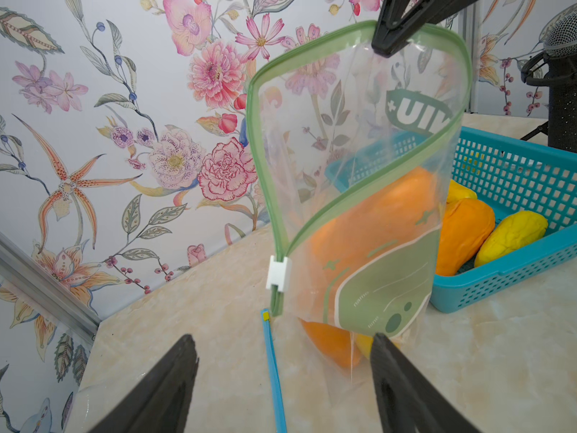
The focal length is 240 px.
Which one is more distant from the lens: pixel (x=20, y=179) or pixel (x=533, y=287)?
pixel (x=20, y=179)
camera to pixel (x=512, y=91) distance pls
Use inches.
26.4 inches
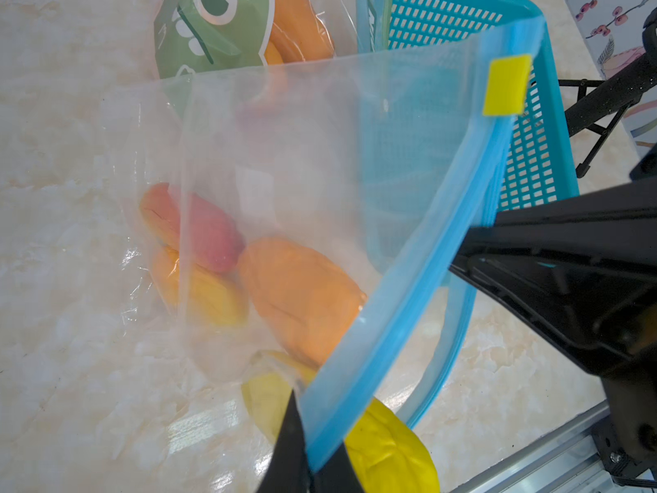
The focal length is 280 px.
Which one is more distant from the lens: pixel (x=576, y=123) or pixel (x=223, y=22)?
pixel (x=576, y=123)
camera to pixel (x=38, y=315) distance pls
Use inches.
10.5 inches
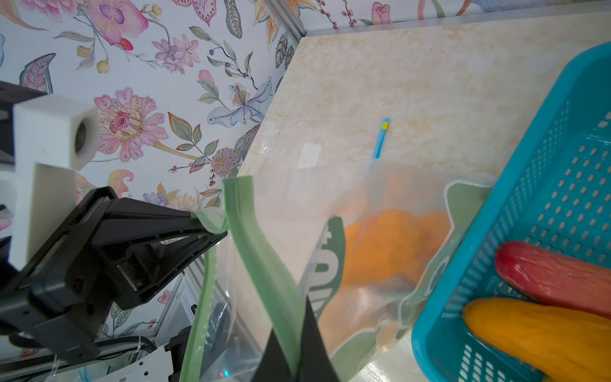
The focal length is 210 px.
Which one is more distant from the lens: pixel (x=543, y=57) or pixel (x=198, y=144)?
pixel (x=198, y=144)
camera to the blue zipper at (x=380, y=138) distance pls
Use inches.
16.1 inches
